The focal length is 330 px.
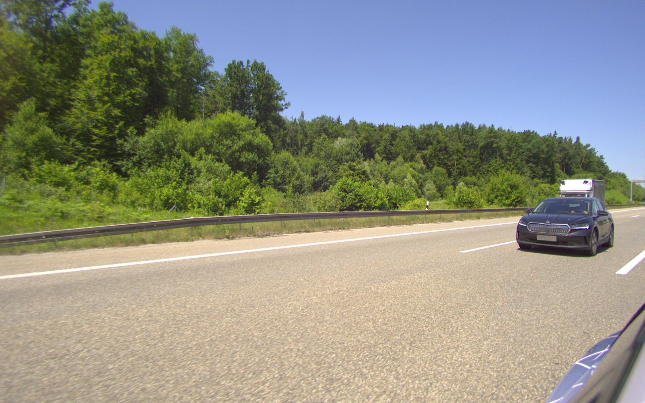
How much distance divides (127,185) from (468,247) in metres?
21.9

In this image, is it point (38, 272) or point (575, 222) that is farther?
point (575, 222)

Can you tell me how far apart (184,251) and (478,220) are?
20.1m

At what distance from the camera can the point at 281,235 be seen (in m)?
13.4

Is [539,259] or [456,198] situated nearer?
[539,259]

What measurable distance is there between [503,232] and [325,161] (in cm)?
4331

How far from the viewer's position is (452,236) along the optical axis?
43.0 ft

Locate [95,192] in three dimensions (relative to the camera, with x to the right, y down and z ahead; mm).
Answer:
(-15178, -314, 22729)

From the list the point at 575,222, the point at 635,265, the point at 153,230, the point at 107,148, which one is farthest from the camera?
the point at 107,148

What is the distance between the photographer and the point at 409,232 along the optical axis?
1471 cm

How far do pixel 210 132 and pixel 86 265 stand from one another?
34.8 meters

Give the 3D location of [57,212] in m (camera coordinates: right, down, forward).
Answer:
(-10.13, 0.55, 12.96)

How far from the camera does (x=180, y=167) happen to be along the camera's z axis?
29.4 m

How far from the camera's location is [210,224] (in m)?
12.5

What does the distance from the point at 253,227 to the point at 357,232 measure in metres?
4.44

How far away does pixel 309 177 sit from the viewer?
53554 mm

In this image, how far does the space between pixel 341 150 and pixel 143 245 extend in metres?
49.9

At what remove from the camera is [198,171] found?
120ft

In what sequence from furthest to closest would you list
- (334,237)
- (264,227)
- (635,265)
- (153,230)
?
(264,227) > (334,237) > (153,230) > (635,265)

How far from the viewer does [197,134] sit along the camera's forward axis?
40405 mm

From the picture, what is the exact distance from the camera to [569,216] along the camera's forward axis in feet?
30.6

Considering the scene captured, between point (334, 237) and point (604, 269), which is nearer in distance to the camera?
point (604, 269)

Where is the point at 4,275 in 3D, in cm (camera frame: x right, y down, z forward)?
(-594, 142, 632)
